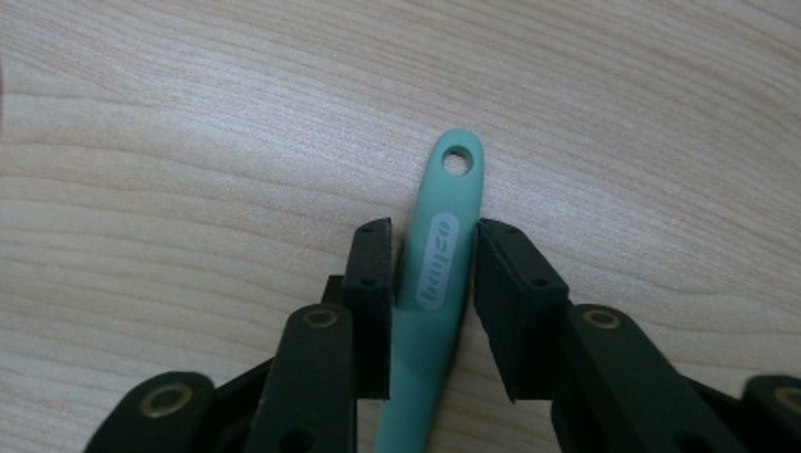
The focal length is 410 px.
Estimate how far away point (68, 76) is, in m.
0.115
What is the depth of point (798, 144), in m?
0.110
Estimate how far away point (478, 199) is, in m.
0.106
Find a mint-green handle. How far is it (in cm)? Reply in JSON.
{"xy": [426, 316], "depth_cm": 9.5}
